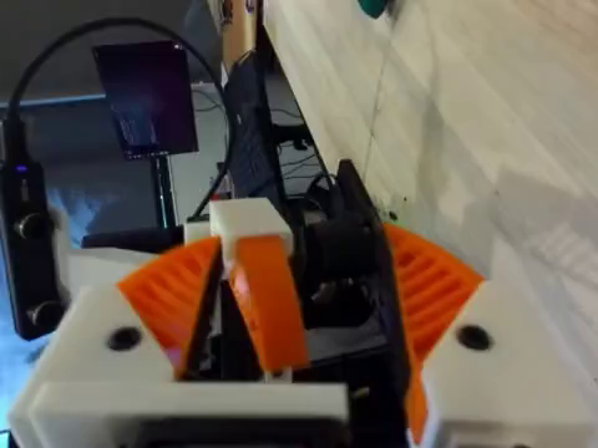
Under 500 millimeters from the camera, the spot at pixel column 29, row 161? Answer in JSON. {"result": true}
Is the camera more than 900 millimeters away from the spot at pixel column 310, row 106? Answer in JSON. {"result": false}
What's the camera's distance to the spot at pixel column 506, row 34 (mm)? Roughly is fine. Answer in JSON. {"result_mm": 262}
which is deeper the spot at pixel column 523, row 108 or the spot at pixel column 113, row 144
Answer in JSON. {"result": "spot at pixel column 113, row 144"}
